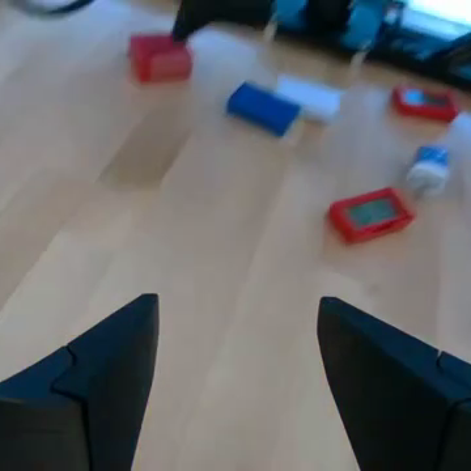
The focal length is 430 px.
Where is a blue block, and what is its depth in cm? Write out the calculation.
Pixel: (255, 105)
Endpoints: (231, 94), (292, 122)
Apparent span = sqrt((292 - 231)**2 + (122 - 94)**2) = 67 px
Real span ~ 6.4 cm
Distance = focal length * real span / apparent span = 430 * 6.4 / 67 = 41.1 cm
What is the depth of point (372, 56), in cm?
49.0
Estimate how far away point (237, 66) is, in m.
0.459
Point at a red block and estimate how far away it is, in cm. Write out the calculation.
Pixel: (160, 56)
Endpoints: (130, 58), (190, 58)
Apparent span = 190 - 130 = 60 px
Real span ~ 5.9 cm
Distance = focal length * real span / apparent span = 430 * 5.9 / 60 = 42.3 cm
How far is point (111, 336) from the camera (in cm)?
8.0
